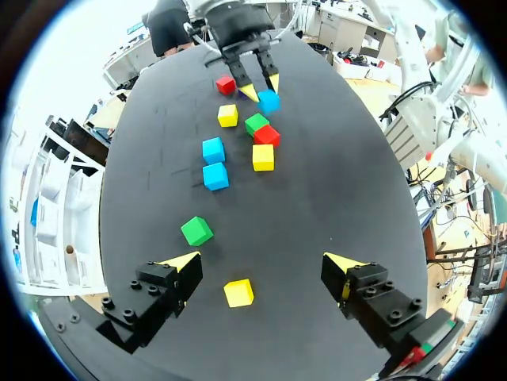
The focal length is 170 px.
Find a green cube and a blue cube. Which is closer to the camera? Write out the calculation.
Green cube: at (196, 230), depth ~ 21.2 cm
Blue cube: at (215, 172), depth ~ 23.5 cm
Comparison: 21.2 < 23.5
Closer to the camera: green cube
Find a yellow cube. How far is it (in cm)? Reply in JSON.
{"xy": [238, 291], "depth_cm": 18.4}
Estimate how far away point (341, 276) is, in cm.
7.2
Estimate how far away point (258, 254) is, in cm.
22.6
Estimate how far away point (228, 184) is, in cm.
25.0
